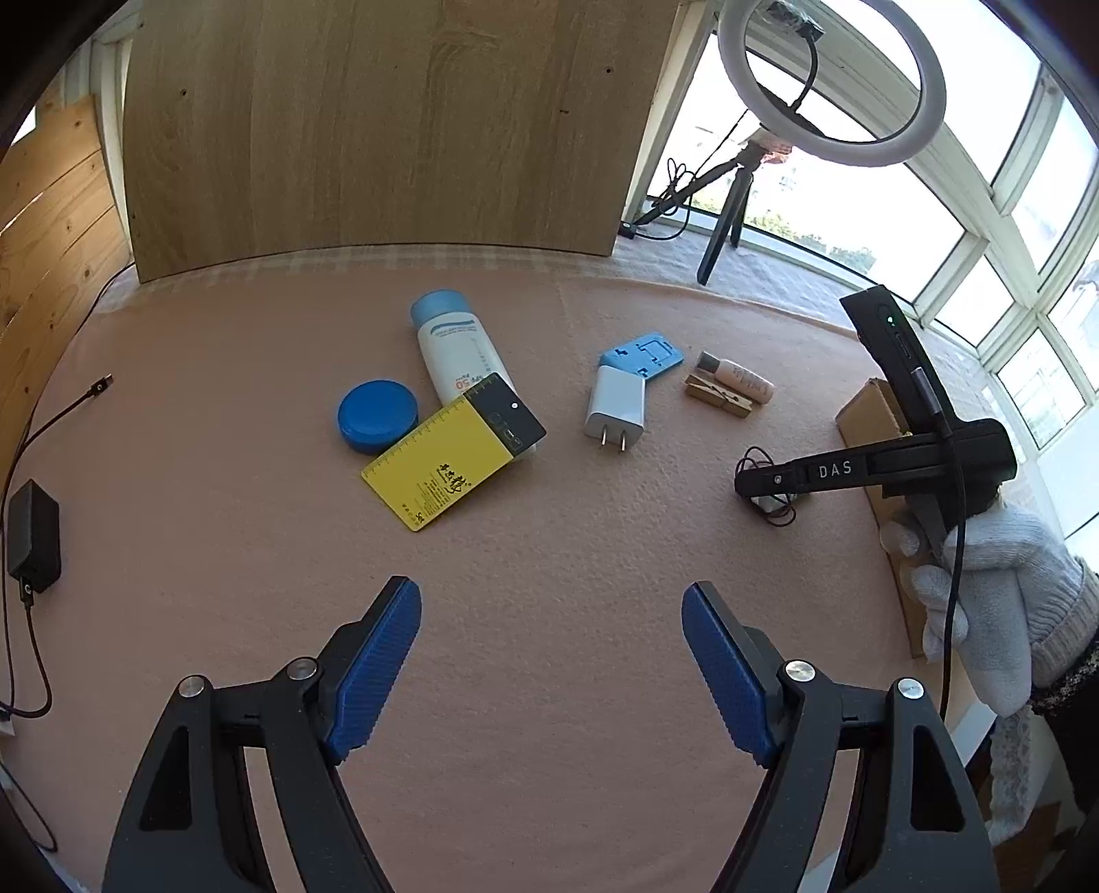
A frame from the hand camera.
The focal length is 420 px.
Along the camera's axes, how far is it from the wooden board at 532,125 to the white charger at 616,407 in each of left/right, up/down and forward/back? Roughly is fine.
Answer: right: 59 mm; down: 279 mm; back: 30 mm
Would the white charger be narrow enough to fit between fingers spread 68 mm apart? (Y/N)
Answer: Y
